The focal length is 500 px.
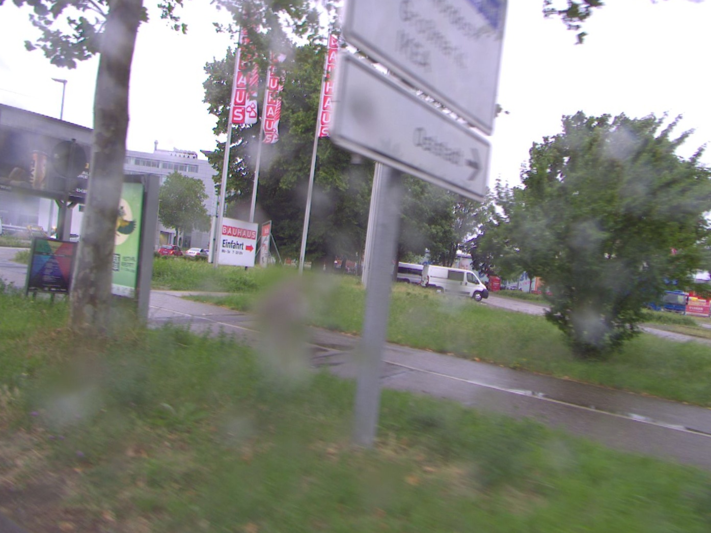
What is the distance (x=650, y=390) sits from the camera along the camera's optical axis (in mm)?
7698

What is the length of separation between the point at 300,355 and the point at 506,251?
14.6 ft

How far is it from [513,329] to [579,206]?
5.47 m

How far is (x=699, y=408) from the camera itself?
7096 millimetres

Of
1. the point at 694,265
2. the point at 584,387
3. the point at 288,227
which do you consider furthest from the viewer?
the point at 288,227

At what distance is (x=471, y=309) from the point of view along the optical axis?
16363 millimetres

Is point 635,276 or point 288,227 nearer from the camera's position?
point 635,276

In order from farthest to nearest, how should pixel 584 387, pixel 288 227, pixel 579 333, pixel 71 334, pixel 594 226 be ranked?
pixel 288 227 → pixel 579 333 → pixel 594 226 → pixel 584 387 → pixel 71 334

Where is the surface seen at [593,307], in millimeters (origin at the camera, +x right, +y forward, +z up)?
(4787, 9792, -790)

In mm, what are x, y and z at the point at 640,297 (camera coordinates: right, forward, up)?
(5714, 9707, -596)

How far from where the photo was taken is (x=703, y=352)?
438 inches

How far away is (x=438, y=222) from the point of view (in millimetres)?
37160

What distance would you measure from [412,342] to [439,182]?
22.5ft

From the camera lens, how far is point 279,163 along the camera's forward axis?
45252 millimetres

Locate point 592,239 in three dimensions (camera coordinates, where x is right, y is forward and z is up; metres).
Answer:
(3.83, 7.94, 0.43)

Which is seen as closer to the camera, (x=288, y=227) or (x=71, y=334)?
(x=71, y=334)

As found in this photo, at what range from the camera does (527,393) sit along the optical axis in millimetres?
6926

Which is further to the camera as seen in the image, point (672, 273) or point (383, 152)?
point (672, 273)

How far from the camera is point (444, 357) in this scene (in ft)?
30.4

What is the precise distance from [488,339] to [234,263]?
14361 mm

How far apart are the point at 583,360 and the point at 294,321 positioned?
6356 millimetres

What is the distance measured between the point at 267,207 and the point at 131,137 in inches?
1779

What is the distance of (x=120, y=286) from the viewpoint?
8131 mm
